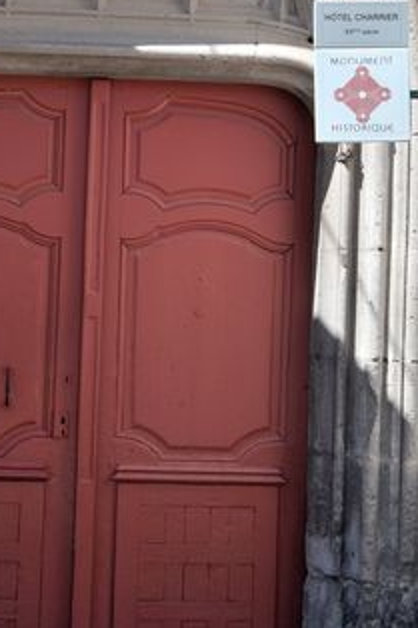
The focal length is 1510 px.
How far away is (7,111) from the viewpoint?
5699 mm

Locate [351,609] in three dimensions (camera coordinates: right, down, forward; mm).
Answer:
(511, 1066, 5587)

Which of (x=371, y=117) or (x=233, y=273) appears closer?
(x=371, y=117)

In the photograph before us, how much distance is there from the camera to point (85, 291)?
5678mm

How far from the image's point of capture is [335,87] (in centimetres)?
447

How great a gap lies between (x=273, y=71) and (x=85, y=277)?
3.45 ft

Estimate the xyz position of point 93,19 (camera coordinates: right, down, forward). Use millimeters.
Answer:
(-433, -1105, 5602)

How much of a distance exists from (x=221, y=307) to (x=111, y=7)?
1216 mm

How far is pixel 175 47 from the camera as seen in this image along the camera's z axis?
5.60 meters

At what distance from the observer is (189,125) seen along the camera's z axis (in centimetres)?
581

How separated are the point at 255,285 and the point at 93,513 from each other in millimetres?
1064

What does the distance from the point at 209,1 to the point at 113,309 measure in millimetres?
1226

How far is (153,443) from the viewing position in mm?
5789

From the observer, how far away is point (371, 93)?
4.46 m

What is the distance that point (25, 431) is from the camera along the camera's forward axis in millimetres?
5722

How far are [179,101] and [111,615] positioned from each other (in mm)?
1978

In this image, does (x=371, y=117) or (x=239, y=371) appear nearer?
(x=371, y=117)

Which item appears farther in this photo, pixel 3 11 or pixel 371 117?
pixel 3 11

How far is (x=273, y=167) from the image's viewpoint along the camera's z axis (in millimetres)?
5854

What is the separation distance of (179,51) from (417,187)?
1014 mm

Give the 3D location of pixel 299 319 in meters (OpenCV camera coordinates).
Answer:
(0.34, 0.02, 5.85)
